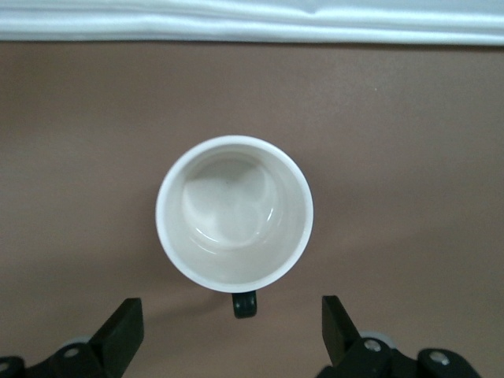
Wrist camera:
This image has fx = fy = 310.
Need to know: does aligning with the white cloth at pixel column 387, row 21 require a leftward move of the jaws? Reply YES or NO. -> NO
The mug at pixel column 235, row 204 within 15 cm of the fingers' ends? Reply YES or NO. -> YES
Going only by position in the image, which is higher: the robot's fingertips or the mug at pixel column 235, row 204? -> The mug at pixel column 235, row 204
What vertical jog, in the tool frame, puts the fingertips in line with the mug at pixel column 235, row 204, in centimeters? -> Up by 3.7 cm
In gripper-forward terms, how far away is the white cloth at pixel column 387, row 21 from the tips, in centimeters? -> About 12.1 cm
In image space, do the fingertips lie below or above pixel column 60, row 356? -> Above
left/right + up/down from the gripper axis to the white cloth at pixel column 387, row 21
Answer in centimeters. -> Right by 12.9 cm, then up by 19.4 cm
